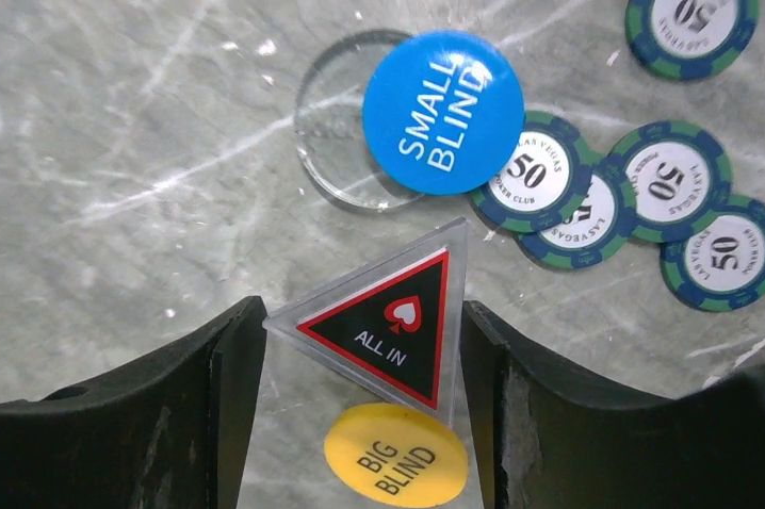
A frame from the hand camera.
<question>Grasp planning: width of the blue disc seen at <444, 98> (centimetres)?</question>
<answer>5 cm</answer>
